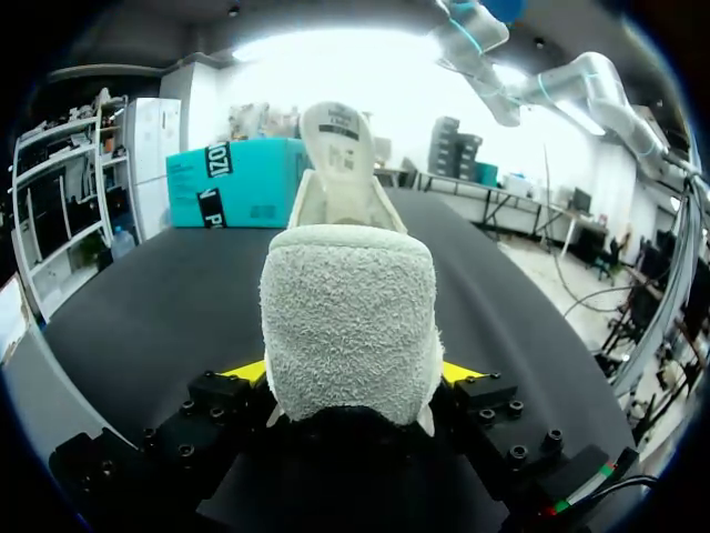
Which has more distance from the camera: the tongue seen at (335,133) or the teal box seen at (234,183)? Ranking the teal box seen at (234,183) and the tongue seen at (335,133) by depth, the farther comes out as the teal box.
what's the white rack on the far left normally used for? storing things on shelves
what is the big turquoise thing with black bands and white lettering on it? It's a box.
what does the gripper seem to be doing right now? It seems to be picking up or handling a pale shoe at a dark-topped table.
